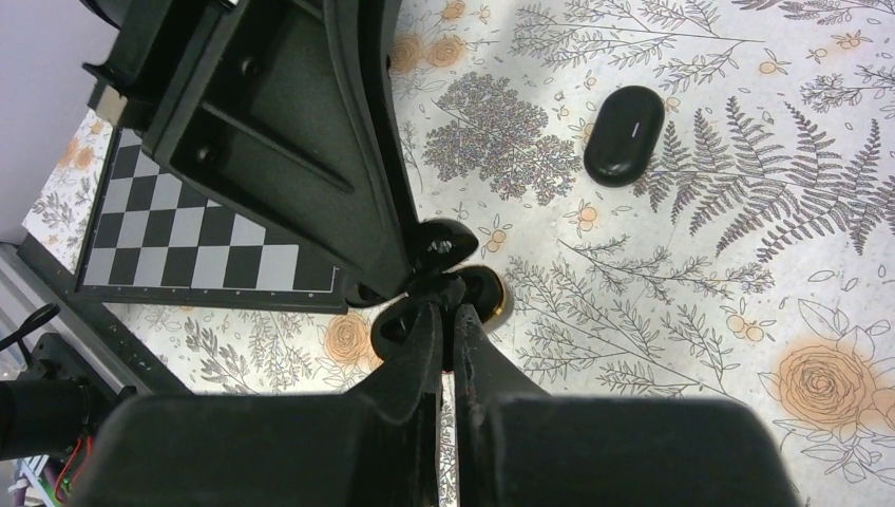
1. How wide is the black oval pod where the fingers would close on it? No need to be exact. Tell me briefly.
The black oval pod is roughly 38 millimeters across.
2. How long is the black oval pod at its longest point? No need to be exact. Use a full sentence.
Along its longest axis, the black oval pod measures 65 millimeters.
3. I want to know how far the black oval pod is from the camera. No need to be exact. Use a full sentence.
The range from the camera to the black oval pod is 278 millimeters.
